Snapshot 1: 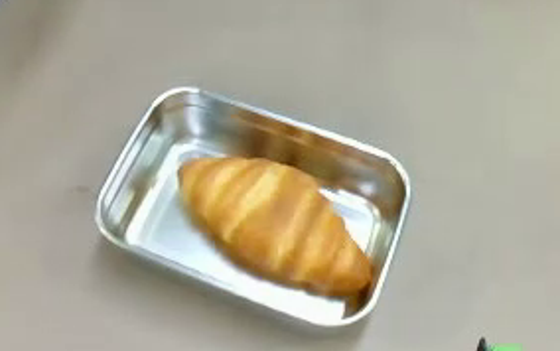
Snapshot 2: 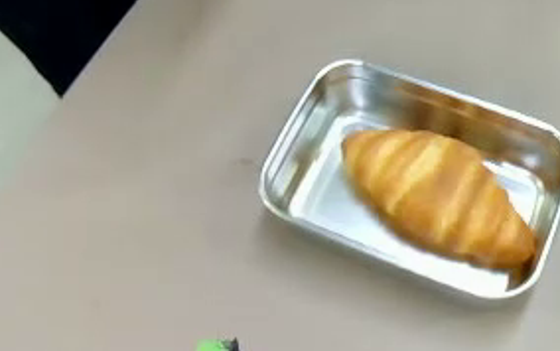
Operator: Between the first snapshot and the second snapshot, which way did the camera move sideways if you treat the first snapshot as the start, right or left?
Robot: left
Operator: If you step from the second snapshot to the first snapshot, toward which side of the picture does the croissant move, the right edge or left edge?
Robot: left edge
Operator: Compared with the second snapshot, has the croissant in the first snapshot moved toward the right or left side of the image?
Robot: left
